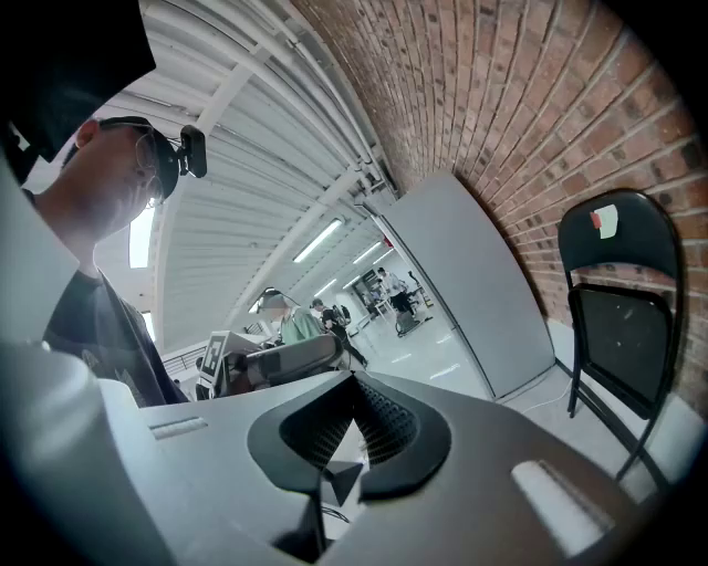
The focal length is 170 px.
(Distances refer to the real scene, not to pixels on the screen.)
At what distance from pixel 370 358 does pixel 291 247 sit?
301.6 cm

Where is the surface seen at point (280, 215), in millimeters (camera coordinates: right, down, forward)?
(-1145, -1116, 2388)

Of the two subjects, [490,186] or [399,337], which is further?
[399,337]

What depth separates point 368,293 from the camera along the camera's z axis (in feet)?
13.281

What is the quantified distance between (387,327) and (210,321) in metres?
4.370

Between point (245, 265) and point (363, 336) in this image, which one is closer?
point (245, 265)

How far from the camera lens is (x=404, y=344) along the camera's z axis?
330.9cm

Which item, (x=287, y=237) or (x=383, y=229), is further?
(x=287, y=237)

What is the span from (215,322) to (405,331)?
466.5 centimetres

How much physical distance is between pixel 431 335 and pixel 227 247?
378.3 centimetres

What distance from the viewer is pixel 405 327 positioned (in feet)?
12.123

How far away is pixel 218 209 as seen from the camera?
1572 millimetres

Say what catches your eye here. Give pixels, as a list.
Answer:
- chair (620, 299)

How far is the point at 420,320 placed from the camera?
144.74 inches

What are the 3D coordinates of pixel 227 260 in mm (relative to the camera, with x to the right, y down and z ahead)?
(-2094, -430, 2384)

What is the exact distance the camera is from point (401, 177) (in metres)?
2.148

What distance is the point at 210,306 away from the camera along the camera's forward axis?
2926 mm

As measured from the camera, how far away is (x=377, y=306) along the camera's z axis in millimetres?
3961
